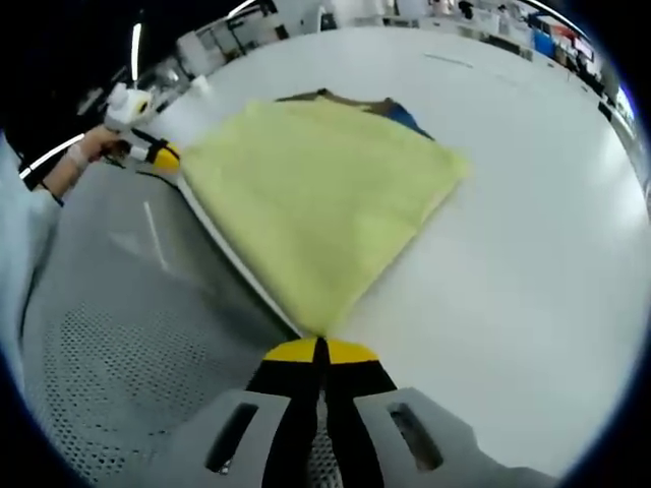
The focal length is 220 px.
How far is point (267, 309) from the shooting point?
152 mm

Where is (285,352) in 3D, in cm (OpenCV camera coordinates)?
(-1.7, 5.1, 9.2)

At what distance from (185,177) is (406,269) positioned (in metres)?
0.312

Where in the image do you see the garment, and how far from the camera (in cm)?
(315, 203), 16.8 cm

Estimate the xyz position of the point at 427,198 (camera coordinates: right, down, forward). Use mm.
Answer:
(79, -34, 144)

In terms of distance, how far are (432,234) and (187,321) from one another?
0.719 ft

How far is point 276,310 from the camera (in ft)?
0.481

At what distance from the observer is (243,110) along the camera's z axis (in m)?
0.319

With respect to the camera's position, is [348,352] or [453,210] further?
[453,210]

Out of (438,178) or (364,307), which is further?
(438,178)

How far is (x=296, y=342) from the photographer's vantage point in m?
0.102

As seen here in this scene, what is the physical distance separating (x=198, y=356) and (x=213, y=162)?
0.772 feet

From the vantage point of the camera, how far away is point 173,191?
283mm

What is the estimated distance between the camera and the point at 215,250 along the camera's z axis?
0.195 meters

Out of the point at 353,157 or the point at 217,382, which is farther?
the point at 353,157

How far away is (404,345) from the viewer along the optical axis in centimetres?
10.9

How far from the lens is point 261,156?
225 millimetres
